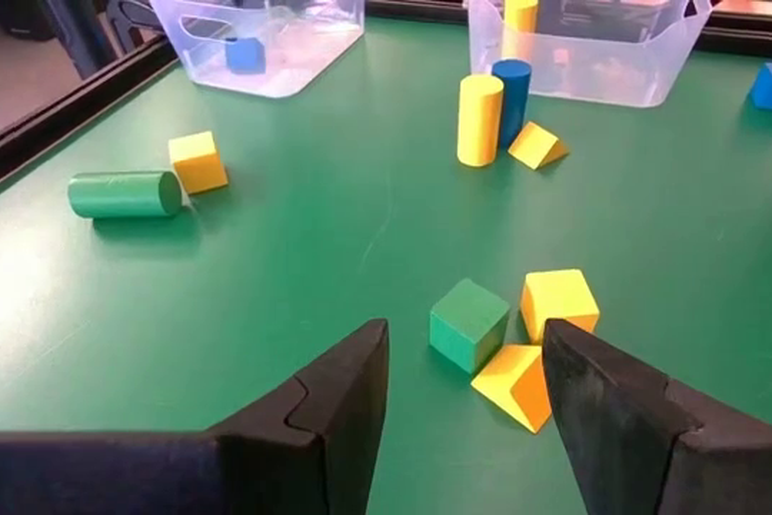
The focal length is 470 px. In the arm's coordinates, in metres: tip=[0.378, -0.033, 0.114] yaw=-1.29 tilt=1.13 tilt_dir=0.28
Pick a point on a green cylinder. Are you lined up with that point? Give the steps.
Green cylinder: at (126, 193)
Spot straight below the gripper: (456, 511)
Error right in the picture ≈ -0.214 m
Error up in the picture ≈ 0.186 m
Picture right, in the arm's axes = (cos(yaw), sin(yaw)) = (cos(-1.29), sin(-1.29)) = (0.277, -0.961)
Picture up, in the arm's axes = (-sin(yaw), cos(yaw)) = (0.961, 0.277)
Move = error right × picture right + error up × picture up = -0.214 × (0.277, -0.961) + 0.186 × (0.961, 0.277) = (0.119, 0.257) m
Goal = tip + move = (0.378, -0.033) + (0.119, 0.257) = (0.497, 0.224) m
Distance to move = √(0.119² + 0.257²) = 0.283 m
Lined up (within 0.02 m)? 0.283 ≥ 0.02, so no
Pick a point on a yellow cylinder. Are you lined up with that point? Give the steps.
Yellow cylinder: at (479, 120)
Spot straight below the gripper: (456, 511)
Error right in the picture ≈ 0.024 m
Error up in the picture ≈ 0.240 m
Picture right, in the arm's axes = (cos(yaw), sin(yaw)) = (cos(-1.29), sin(-1.29)) = (0.277, -0.961)
Picture up, in the arm's axes = (-sin(yaw), cos(yaw)) = (0.961, 0.277)
Move = error right × picture right + error up × picture up = 0.024 × (0.277, -0.961) + 0.240 × (0.961, 0.277) = (0.237, 0.043) m
Goal = tip + move = (0.378, -0.033) + (0.237, 0.043) = (0.615, 0.010) m
Distance to move = √(0.237² + 0.043²) = 0.241 m
Lined up (within 0.02 m)? 0.241 ≥ 0.02, so no
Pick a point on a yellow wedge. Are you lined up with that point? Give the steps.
Yellow wedge: at (512, 385)
Spot straight below the gripper: (456, 511)
Error right in the picture ≈ 0.027 m
Error up in the picture ≈ 0.047 m
Picture right, in the arm's axes = (cos(yaw), sin(yaw)) = (cos(-1.29), sin(-1.29)) = (0.277, -0.961)
Picture up, in the arm's axes = (-sin(yaw), cos(yaw)) = (0.961, 0.277)
Move = error right × picture right + error up × picture up = 0.027 × (0.277, -0.961) + 0.047 × (0.961, 0.277) = (0.053, -0.013) m
Goal = tip + move = (0.378, -0.033) + (0.053, -0.013) = (0.431, -0.046) m
Distance to move = √(0.053² + (-0.013)²) = 0.055 m
Lined up (within 0.02 m)? 0.055 ≥ 0.02, so no
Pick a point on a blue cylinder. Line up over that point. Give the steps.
Blue cylinder: at (512, 97)
Spot straight below the gripper: (456, 511)
Error right in the picture ≈ 0.050 m
Error up in the picture ≈ 0.264 m
Picture right, in the arm's axes = (cos(yaw), sin(yaw)) = (cos(-1.29), sin(-1.29)) = (0.277, -0.961)
Picture up, in the arm's axes = (-sin(yaw), cos(yaw)) = (0.961, 0.277)
Move = error right × picture right + error up × picture up = 0.050 × (0.277, -0.961) + 0.264 × (0.961, 0.277) = (0.268, 0.025) m
Goal = tip + move = (0.378, -0.033) + (0.268, 0.025) = (0.646, -0.008) m
Distance to move = √(0.268² + 0.025²) = 0.269 m
Lined up to begin with (within 0.02 m)? 0.269 ≥ 0.02, so no
